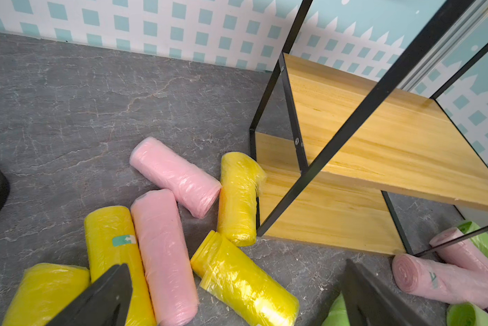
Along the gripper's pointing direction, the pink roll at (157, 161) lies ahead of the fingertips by 23.0cm.
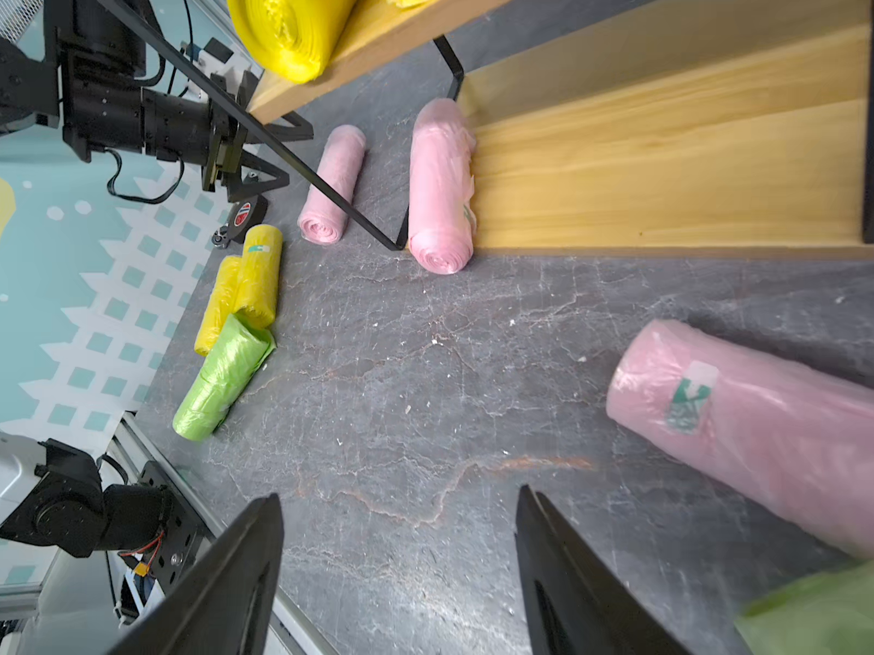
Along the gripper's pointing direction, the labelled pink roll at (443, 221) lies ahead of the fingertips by 20.3cm.
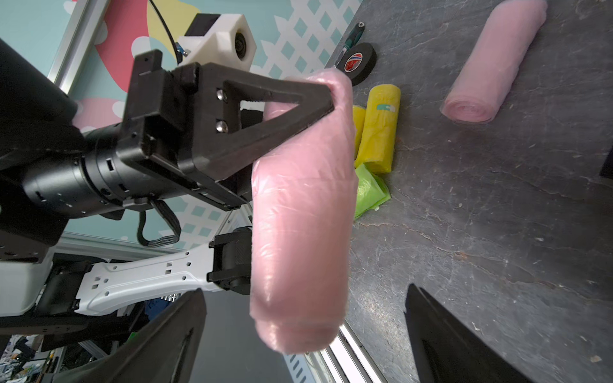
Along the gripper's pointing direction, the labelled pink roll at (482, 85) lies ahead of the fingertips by 21.2cm.
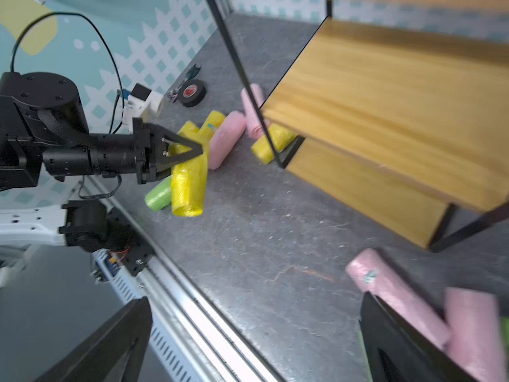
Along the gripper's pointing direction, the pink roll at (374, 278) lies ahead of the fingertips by 17.3cm.
